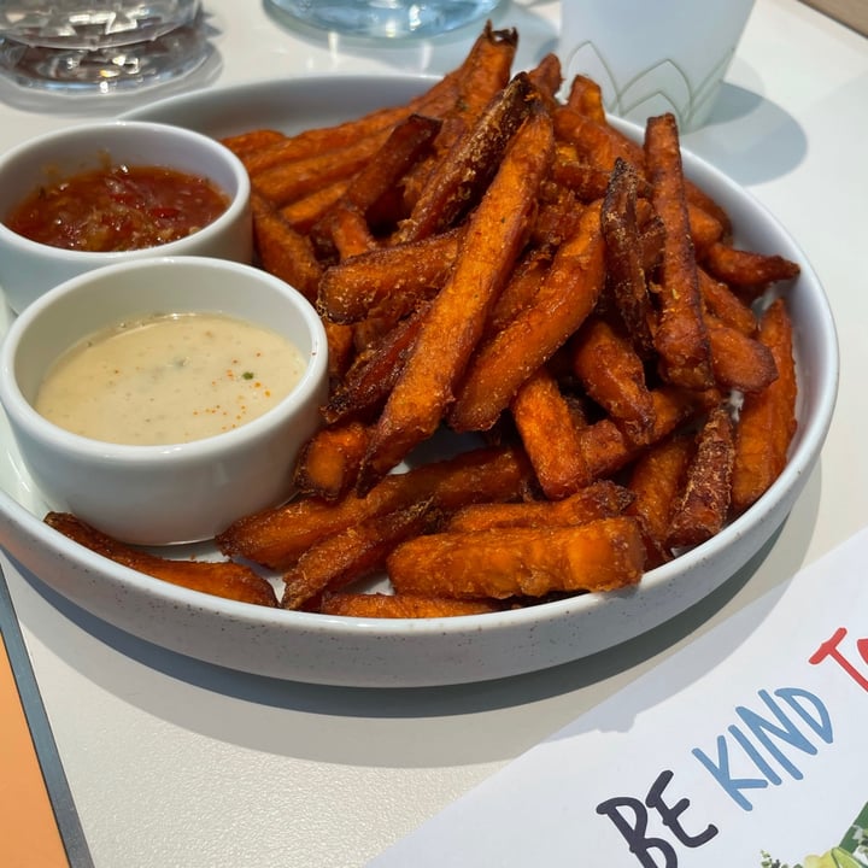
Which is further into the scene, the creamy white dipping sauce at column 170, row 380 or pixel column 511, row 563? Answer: creamy white dipping sauce at column 170, row 380
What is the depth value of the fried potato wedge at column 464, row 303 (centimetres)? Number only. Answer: 31.9
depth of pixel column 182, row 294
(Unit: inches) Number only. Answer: 14.4
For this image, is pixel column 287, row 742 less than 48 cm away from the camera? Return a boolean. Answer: True
